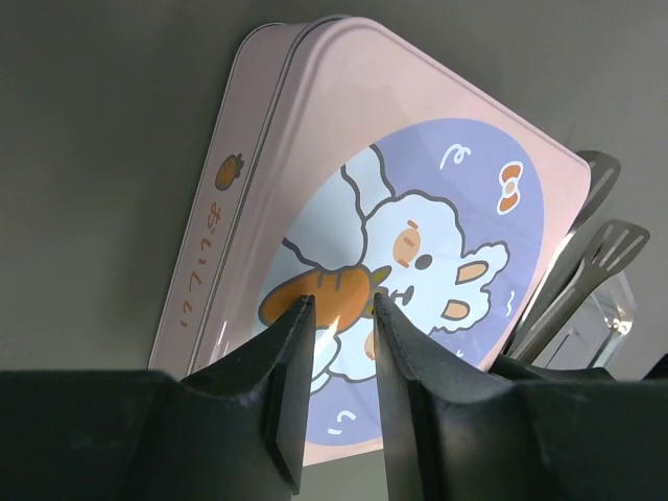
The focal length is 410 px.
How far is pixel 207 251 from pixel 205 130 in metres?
0.053

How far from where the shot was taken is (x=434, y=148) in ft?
0.512

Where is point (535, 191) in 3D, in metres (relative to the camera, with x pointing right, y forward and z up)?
(0.096, 0.198, 0.029)

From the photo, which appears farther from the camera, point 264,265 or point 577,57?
point 577,57

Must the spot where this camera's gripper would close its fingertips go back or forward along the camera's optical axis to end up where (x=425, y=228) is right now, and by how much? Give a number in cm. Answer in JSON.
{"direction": "forward", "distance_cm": 2.2}

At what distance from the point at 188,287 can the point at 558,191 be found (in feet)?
0.605

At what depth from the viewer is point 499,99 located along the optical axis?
261mm

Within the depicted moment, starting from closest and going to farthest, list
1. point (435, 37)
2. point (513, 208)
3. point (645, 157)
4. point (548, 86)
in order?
1. point (513, 208)
2. point (435, 37)
3. point (548, 86)
4. point (645, 157)

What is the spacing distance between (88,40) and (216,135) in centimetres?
5.2

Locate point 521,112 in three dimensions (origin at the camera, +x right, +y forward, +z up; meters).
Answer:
(0.125, 0.277, 0.095)

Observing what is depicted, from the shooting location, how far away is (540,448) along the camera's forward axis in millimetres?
30

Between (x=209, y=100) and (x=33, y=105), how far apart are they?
0.195 ft

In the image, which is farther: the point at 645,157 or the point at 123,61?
the point at 645,157

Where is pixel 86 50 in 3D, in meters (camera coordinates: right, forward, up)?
(-0.087, 0.138, 0.069)

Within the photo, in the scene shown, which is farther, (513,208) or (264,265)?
(513,208)

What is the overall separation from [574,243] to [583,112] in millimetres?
135

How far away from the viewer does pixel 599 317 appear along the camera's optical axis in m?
0.517

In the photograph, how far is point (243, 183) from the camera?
0.136 m

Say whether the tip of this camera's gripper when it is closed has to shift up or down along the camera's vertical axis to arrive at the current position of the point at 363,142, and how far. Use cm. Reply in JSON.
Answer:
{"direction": "up", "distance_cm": 5.6}

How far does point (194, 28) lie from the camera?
6.04 inches

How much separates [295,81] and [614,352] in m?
0.667

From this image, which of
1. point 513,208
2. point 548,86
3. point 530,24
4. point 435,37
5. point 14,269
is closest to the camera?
point 14,269

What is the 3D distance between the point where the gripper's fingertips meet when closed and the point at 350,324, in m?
0.026

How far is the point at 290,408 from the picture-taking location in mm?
88

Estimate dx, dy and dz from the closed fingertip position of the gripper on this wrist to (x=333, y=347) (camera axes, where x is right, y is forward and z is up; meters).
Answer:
(-0.003, 0.023, -0.021)

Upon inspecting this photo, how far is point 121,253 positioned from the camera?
0.170 metres

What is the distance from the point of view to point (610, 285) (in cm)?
48.7
